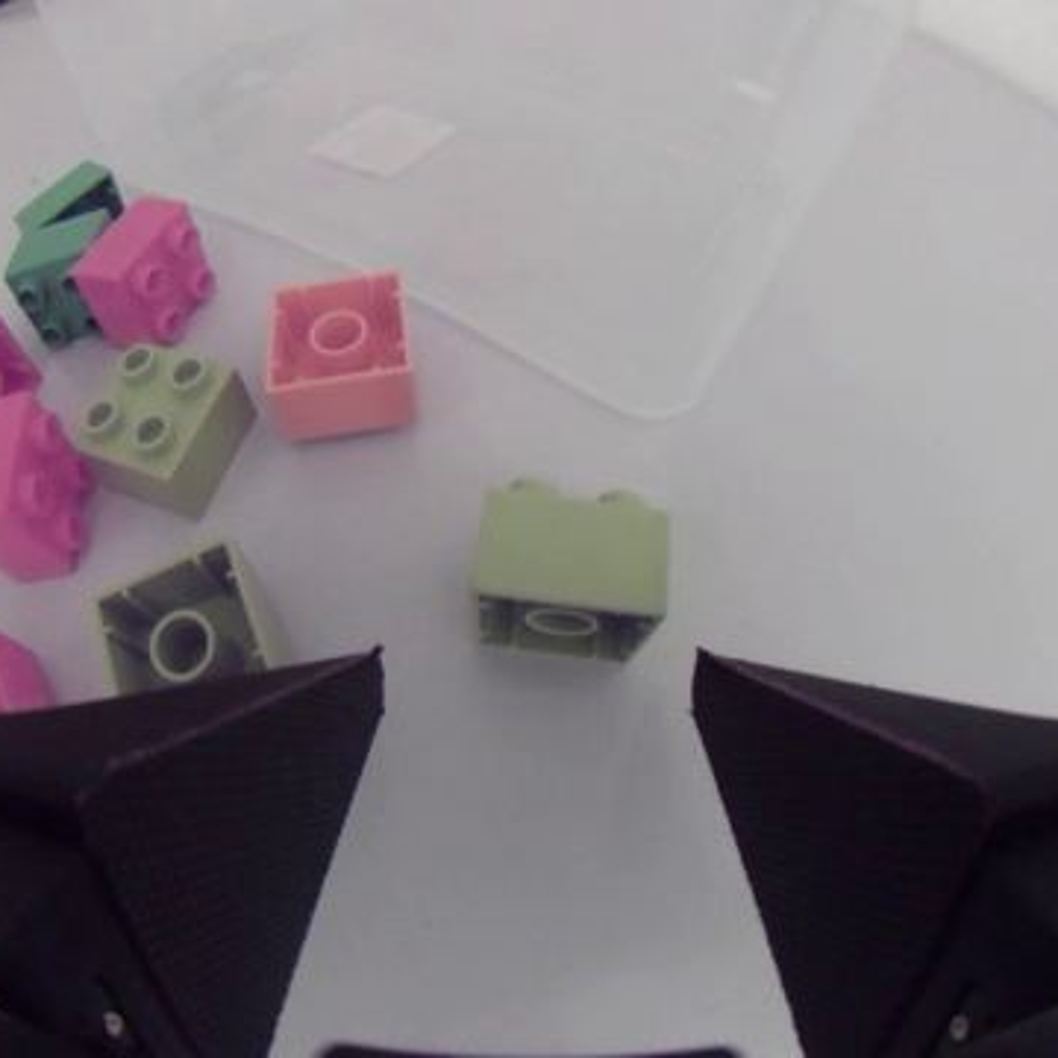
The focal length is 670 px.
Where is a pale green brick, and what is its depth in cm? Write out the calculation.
Position in the image: (574, 565)
Endpoints: (473, 559), (668, 583)
Span in the image = sqrt((668 - 473)^2 + (583 - 559)^2) = 196 px
Actual span: about 3.1 cm
Distance from the camera = focal length * actual span / span in the image = 670 * 3.1 / 196 = 10.6 cm
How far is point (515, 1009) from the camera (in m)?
0.10
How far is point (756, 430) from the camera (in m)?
0.16
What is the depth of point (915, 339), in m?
0.19
